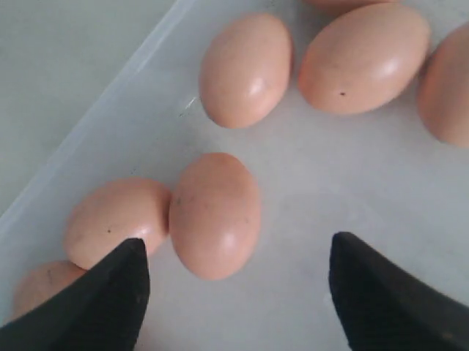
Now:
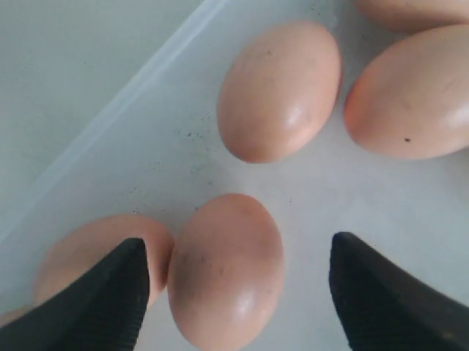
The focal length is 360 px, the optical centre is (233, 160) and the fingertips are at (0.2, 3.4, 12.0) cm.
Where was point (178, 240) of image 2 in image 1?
[175, 192]
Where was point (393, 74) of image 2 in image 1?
[327, 45]
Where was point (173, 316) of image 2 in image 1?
[176, 253]
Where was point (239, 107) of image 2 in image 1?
[214, 82]
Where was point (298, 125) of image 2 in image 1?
[261, 92]
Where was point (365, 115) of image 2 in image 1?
[311, 80]
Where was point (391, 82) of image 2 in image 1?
[326, 51]
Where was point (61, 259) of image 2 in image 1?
[84, 214]
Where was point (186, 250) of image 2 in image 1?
[180, 200]
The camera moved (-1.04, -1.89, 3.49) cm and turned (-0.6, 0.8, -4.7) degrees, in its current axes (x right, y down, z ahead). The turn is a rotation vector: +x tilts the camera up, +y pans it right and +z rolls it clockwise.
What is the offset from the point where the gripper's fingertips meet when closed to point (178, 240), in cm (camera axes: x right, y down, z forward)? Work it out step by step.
Same point in image 1: (175, 192)
Lens distortion: small
With the camera's turn undone = (175, 192) rotated by (0.6, -0.8, 4.7) degrees = (168, 183)
Disparity in y = 183 - 240 = -57 px
Pixels from centre = 183 - 160 = 23 px
Depth = (focal length * move down - pixels from centre * move ahead) / disparity = (360 * (-1.89) - 23 * 3.49) / (-57) = (-680.4 - 80.27) / (-57) = -760.67 / (-57) = 13.3 cm
Right of the camera = (x - centre x) * depth / focal length = (178 - 233) * 13.3 / 360 = -2.0 cm
Down from the camera = (y - centre y) * depth / focal length = (240 - 160) * 13.3 / 360 = 3.0 cm
From the fingertips = (right, down, depth) - fingertips = (-2.0, 3.0, 13.3) - (0.2, 3.4, 12.0) = (-2.2, -0.4, 1.3) cm
Would closing now pinch that exact spot? maybe
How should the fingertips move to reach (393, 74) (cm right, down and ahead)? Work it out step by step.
Same point in image 1: (327, 45)
Lens distortion: small
With the camera's turn undone = (327, 45) rotated by (0.6, -0.8, 4.7) degrees = (331, 49)
Disparity in x = 331 - 393 = -62 px
Pixels from centre = 331 - 233 = 98 px
Depth = (focal length * move right - pixels from centre * move ahead) / disparity = (360 * (-1.04) - 98 * 3.49) / (-62) = (-374.4 - 342.02) / (-62) = -716.42 / (-62) = 11.6 cm
Right of the camera = (x - centre x) * depth / focal length = (393 - 233) * 11.6 / 360 = 5.2 cm
Down from the camera = (y - centre y) * depth / focal length = (74 - 160) * 11.6 / 360 = -2.8 cm
From the fingertips = (right, down, depth) - fingertips = (5.2, -2.8, 11.6) - (0.2, 3.4, 12.0) = (5.0, -6.2, -0.4) cm
Would closing now pinch that exact spot? no
